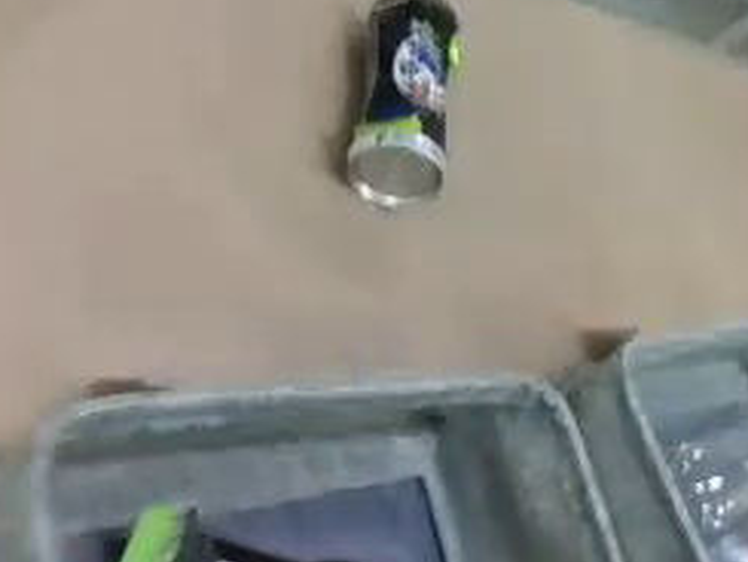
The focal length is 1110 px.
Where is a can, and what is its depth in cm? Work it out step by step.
Pixel: (398, 151)
Edges: (363, 93), (445, 103)
Size in pixels = sqrt((445 - 363)^2 + (103 - 93)^2) = 83 px
Real size: about 4.7 cm
Depth = focal length * real size / size in pixels = 1110 * 4.7 / 83 = 62.9 cm
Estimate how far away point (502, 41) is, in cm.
80.3
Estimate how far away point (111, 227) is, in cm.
49.2
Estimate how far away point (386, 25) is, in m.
0.649
